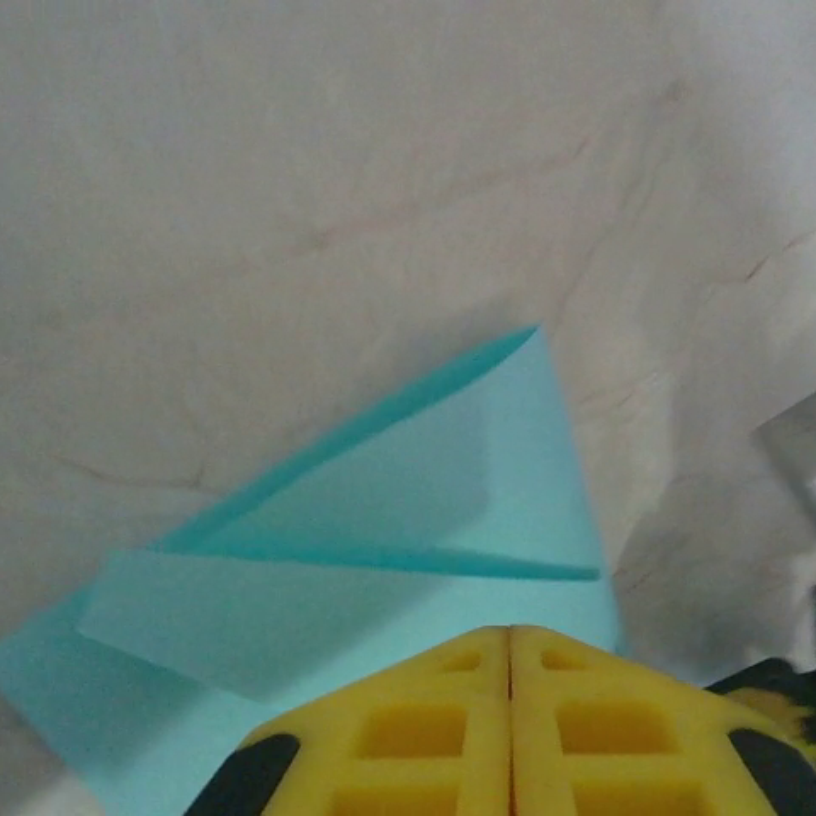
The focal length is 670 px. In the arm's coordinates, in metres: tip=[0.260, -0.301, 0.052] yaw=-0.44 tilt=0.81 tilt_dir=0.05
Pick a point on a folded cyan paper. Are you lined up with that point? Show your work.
Folded cyan paper: pixel (396, 529)
Where the gripper would land, going straight down: (383, 599)
Gap right in the image ≈ 0.003 m
Gap up in the image ≈ 0.012 m
Image right, in the arm's axes = (cos(yaw), sin(yaw)) = (cos(-0.44), sin(-0.44)) = (0.905, -0.426)
Image up, in the arm's axes = (-sin(yaw), cos(yaw)) = (0.426, 0.905)
Move = gap right × image right + gap up × image up = 0.003 × (0.905, -0.426) + 0.012 × (0.426, 0.905) = (0.008, 0.010) m
Goal = tip + move = (0.260, -0.301) + (0.008, 0.010) = (0.268, -0.291) m
Distance to move = √(0.008² + 0.010²) = 0.013 m
Lined up (within 0.02 m)? 0.013 < 0.02, so yes
